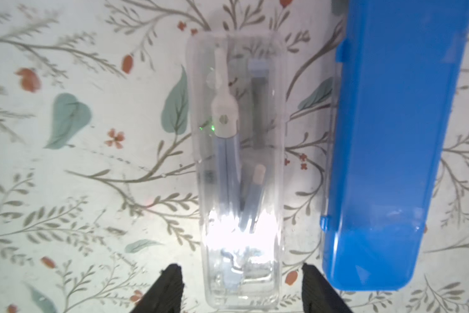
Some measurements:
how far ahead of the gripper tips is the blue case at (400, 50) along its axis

roughly 4.2 cm

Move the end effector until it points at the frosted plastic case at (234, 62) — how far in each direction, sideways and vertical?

0.5 cm to the left / 8.0 cm up

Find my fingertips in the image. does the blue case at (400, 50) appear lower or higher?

higher

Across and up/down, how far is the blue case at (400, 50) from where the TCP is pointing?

7.0 cm to the right / 8.6 cm up

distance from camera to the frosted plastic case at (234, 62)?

roughly 10.8 cm

